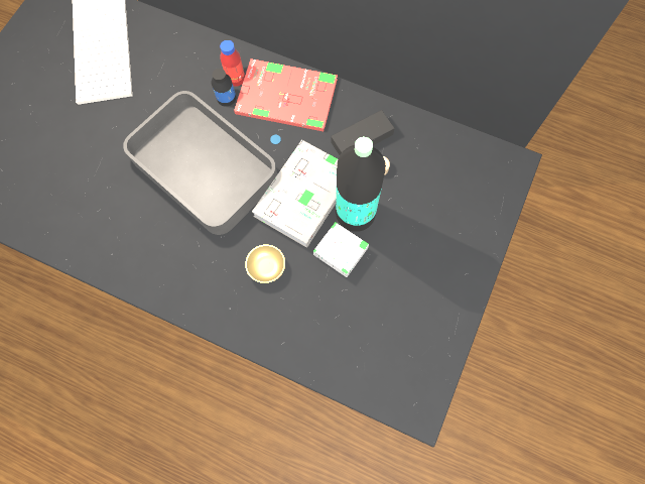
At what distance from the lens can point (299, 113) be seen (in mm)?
1280

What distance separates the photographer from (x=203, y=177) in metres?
1.244

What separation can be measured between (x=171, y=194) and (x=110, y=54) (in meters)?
0.429

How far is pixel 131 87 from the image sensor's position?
1.318 meters

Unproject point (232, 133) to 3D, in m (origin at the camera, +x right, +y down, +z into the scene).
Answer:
(-0.204, -0.245, 1.251)

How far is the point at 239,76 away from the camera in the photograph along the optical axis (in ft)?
4.237

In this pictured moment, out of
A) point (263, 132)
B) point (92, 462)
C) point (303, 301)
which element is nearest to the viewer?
point (303, 301)

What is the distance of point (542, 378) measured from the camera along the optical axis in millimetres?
1758

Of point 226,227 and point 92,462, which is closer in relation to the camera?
point 226,227

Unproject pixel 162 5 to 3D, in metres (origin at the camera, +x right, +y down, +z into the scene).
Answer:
(-0.527, -0.779, 1.821)

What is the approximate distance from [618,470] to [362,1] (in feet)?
5.080

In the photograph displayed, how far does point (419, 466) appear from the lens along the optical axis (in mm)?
1681

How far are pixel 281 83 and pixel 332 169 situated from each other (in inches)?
10.35

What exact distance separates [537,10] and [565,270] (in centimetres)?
96.5

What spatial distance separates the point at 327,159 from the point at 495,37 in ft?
1.699

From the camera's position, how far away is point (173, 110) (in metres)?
1.280

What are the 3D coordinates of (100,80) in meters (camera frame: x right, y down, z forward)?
(-0.528, -0.385, 1.313)

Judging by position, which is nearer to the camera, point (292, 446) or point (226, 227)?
point (226, 227)

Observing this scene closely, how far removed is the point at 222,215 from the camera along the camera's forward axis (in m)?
1.215

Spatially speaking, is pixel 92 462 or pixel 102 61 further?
pixel 92 462

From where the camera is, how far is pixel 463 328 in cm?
113.3

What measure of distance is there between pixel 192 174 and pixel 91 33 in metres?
0.467

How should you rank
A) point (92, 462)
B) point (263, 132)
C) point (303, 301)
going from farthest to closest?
point (92, 462) > point (263, 132) > point (303, 301)
